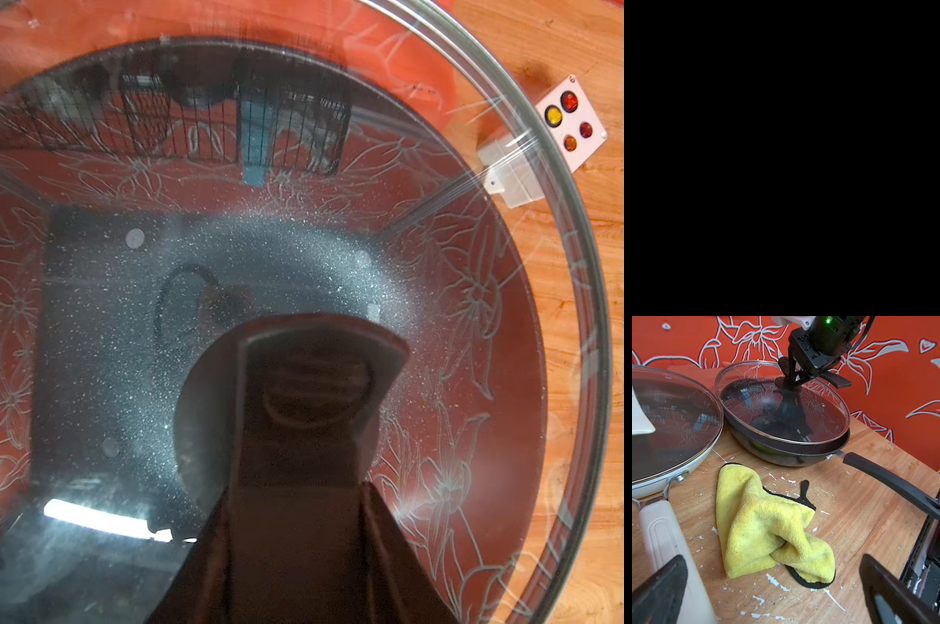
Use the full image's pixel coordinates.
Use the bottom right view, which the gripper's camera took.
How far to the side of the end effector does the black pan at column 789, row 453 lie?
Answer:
Right by 0.031 m.
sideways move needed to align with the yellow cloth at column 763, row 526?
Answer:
Left by 0.011 m.
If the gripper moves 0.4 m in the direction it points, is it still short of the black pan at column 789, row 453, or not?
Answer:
No.
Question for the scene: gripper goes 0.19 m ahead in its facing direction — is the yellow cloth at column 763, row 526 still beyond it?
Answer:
No.
